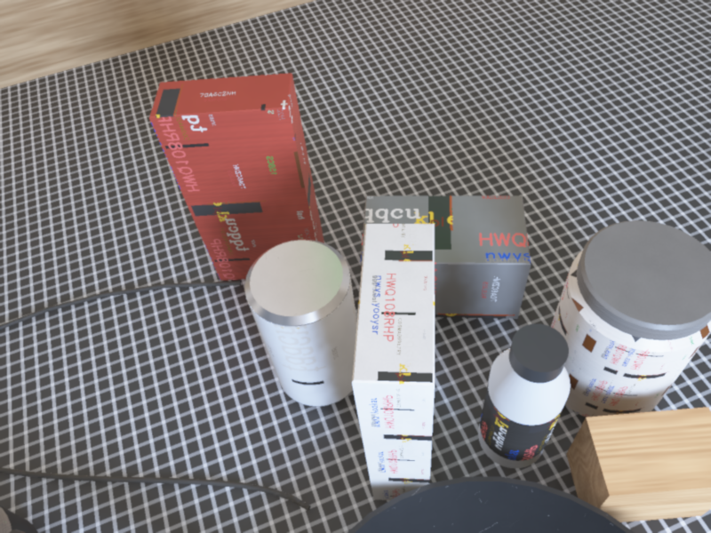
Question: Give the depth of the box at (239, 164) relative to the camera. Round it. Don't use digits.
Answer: Forty-three centimetres.

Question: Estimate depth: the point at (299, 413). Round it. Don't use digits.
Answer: Forty-six centimetres.

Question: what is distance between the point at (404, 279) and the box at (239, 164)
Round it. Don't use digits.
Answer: Eighteen centimetres.

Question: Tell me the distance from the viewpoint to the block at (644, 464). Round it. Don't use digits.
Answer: Thirty-five centimetres.

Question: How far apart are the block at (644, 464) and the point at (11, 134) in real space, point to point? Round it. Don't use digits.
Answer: Sixty-nine centimetres.

